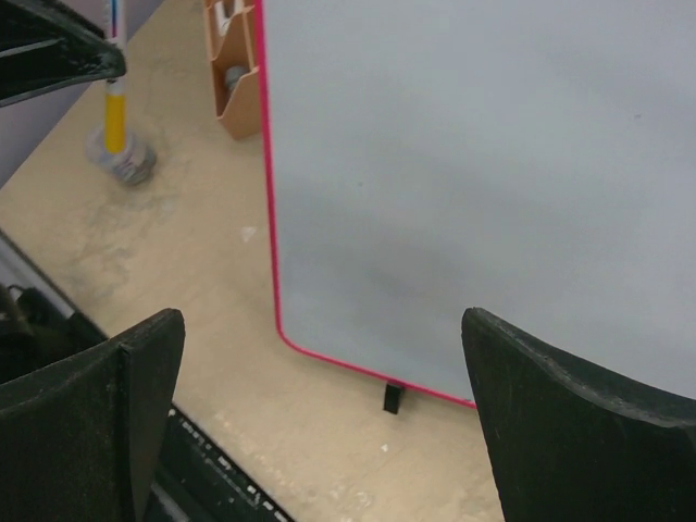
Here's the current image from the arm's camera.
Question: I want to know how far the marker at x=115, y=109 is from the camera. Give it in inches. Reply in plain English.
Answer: Approximately 11.2in.

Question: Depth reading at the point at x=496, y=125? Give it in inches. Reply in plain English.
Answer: It's 9.9in away.

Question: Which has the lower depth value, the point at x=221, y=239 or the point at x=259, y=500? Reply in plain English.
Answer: The point at x=259, y=500 is closer to the camera.

